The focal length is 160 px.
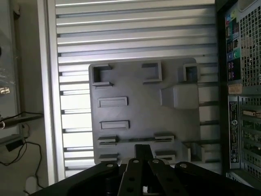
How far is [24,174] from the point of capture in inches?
47.82

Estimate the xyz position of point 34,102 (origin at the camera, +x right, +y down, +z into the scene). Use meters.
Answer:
(-0.711, 0.021, 1.182)

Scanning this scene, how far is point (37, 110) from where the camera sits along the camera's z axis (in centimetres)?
118.3

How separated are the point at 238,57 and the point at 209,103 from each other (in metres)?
0.10

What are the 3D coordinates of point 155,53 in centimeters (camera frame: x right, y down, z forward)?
(5.3, -9.4, 32.7)

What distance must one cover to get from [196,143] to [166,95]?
0.13 meters

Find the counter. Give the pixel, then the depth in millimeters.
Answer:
[135,24], 329 millimeters

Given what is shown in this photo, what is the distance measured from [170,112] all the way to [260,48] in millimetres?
172

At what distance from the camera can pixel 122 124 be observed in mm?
313

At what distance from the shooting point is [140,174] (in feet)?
0.29

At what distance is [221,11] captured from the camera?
302 millimetres

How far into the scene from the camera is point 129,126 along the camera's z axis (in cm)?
32.1

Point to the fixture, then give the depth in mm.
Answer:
(143, 106), 319 mm

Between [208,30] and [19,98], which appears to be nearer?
[208,30]

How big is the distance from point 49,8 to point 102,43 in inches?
5.36

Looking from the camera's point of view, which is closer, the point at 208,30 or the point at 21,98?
the point at 208,30

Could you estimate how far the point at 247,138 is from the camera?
28.4cm

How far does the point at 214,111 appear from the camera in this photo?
1.076 feet

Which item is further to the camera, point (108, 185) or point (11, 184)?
point (11, 184)
